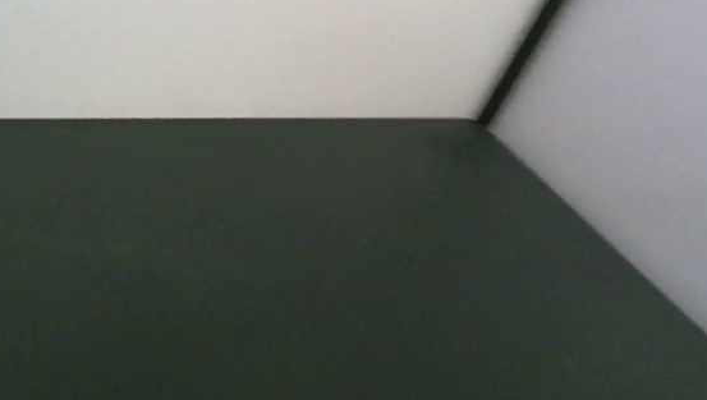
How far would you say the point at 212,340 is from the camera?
439 mm

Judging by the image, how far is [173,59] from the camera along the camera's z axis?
0.617 metres

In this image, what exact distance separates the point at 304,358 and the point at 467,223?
321 mm

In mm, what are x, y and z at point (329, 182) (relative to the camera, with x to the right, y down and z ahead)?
(-29, -21, 659)

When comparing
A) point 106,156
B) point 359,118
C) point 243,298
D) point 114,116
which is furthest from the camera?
point 359,118

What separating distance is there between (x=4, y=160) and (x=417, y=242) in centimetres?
42.6

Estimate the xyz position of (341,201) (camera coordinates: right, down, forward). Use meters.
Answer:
(-0.014, 0.001, 0.641)

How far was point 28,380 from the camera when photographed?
363 millimetres

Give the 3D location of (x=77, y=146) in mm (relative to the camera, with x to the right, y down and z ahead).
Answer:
(-280, -54, 549)

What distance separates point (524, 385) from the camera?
1.734ft

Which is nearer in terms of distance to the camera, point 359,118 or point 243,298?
point 243,298

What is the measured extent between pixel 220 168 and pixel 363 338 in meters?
0.246

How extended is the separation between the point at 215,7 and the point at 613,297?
58.3cm

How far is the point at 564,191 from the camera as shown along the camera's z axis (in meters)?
0.913

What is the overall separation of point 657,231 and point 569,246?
0.503 ft

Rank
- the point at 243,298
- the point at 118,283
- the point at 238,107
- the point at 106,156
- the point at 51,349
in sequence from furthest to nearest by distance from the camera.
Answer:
the point at 238,107 → the point at 106,156 → the point at 243,298 → the point at 118,283 → the point at 51,349

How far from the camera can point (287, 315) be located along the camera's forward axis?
48.5 cm

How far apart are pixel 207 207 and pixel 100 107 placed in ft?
0.621

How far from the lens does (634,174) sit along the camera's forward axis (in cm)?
81.9

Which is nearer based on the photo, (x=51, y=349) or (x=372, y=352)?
(x=51, y=349)

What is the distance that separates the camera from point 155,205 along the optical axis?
527mm

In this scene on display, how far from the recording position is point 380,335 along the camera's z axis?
50.9 cm

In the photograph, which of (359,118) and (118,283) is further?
(359,118)
